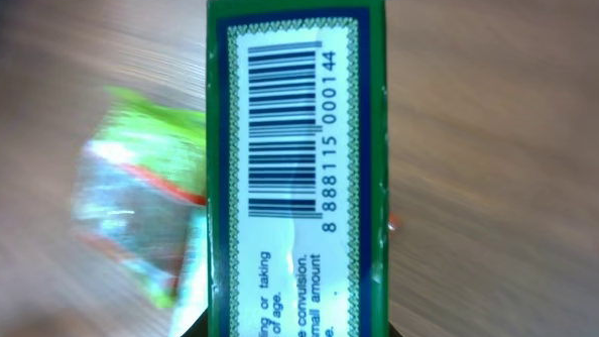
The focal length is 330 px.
### Estimate depth: the point at [36, 0]. Use cm. A rough figure will do.
43 centimetres

### Please tell me the depth of the point at [422, 37] as seen from the camera. Use cm. A rough figure will do.
27 centimetres

### The point at [190, 57] vs the point at [547, 255]: is the first one farther from the camera? Reply YES or NO.
YES

